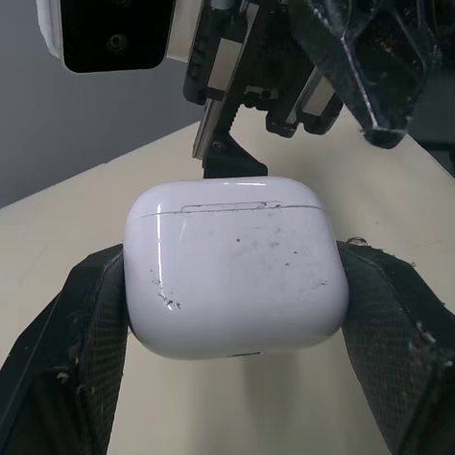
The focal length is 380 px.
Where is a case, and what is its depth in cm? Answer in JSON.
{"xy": [237, 268], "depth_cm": 8.1}
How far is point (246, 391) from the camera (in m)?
0.167
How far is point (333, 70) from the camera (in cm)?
7.4
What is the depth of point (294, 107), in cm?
13.7
